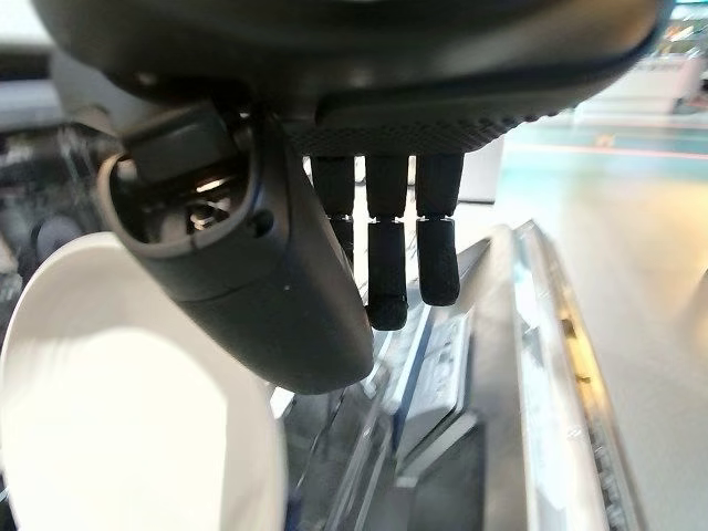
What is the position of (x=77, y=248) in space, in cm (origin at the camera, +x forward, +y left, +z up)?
(14.9, 12.1, 1.1)

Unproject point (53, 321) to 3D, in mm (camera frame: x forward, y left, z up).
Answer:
(171, 152, -24)

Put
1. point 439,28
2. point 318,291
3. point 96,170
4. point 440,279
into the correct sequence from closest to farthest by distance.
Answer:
point 439,28, point 318,291, point 440,279, point 96,170

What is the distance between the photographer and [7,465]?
174mm

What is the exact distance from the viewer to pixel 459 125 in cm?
6.9

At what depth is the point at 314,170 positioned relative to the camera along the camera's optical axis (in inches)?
4.61

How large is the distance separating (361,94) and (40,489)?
0.257m

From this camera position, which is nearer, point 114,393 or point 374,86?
point 374,86

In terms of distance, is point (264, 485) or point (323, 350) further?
point (264, 485)

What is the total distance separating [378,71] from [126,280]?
160 mm

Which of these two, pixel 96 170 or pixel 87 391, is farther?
pixel 96 170

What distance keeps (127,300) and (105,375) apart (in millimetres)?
49

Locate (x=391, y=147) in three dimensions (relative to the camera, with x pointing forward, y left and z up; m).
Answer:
(0.083, -0.010, 0.031)

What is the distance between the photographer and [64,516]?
17.9 cm

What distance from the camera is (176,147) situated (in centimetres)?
4.9

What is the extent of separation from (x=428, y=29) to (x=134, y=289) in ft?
0.558

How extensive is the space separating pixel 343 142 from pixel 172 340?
143mm

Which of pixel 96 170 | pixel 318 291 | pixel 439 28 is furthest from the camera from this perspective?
pixel 96 170

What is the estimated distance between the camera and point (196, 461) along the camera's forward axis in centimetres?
16.9

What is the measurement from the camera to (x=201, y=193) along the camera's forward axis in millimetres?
53

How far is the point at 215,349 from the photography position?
159 millimetres

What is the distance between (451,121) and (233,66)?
4.1cm

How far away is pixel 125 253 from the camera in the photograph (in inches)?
5.90
